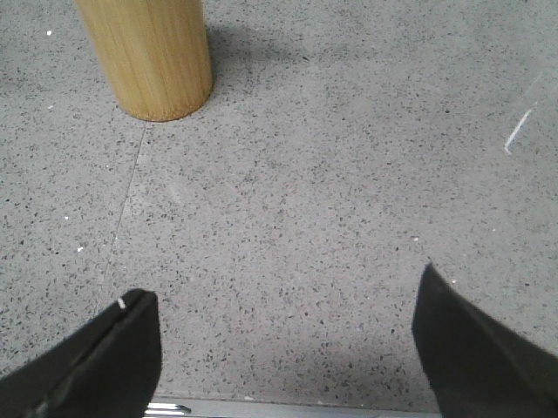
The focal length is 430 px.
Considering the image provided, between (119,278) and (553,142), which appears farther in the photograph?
(553,142)

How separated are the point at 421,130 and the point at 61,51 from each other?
31.4 centimetres

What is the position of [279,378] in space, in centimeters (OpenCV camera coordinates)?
(0.2, 10.1, 24.2)

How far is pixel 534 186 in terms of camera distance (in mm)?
308

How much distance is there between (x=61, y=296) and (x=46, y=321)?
1.6cm

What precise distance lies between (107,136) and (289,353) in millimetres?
211

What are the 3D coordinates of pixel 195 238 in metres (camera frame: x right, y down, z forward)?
(-0.054, 0.026, 0.287)

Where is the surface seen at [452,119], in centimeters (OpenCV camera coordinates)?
(13.9, -6.3, 34.1)

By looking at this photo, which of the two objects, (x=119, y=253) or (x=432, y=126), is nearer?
(x=119, y=253)

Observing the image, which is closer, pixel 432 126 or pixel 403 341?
pixel 403 341

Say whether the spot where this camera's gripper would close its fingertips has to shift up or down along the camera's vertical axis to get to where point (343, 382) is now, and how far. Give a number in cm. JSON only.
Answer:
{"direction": "down", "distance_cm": 7.0}

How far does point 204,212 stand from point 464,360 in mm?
228

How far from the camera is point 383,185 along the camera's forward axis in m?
0.309

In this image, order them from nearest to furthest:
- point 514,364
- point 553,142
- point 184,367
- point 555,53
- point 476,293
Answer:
point 514,364 < point 184,367 < point 476,293 < point 553,142 < point 555,53

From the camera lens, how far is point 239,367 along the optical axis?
0.245m

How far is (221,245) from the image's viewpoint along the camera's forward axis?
0.932ft

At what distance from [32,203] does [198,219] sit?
11.7cm

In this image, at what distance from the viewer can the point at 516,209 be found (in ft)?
0.979

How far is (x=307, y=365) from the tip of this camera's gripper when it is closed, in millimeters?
144

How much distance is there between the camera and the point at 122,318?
0.095 meters

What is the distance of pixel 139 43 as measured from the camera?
27.6cm

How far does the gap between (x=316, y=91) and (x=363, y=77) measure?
0.143 ft

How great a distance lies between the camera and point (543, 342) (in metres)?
0.252

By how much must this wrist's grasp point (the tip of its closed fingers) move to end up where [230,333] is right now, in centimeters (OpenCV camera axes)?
(-3.0, 4.7, 13.8)

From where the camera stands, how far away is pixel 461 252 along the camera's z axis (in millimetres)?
281

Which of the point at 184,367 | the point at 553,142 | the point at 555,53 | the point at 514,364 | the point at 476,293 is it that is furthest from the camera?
the point at 555,53

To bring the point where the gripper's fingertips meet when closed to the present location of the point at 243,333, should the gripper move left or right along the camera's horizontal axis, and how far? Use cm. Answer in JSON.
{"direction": "left", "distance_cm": 2.2}
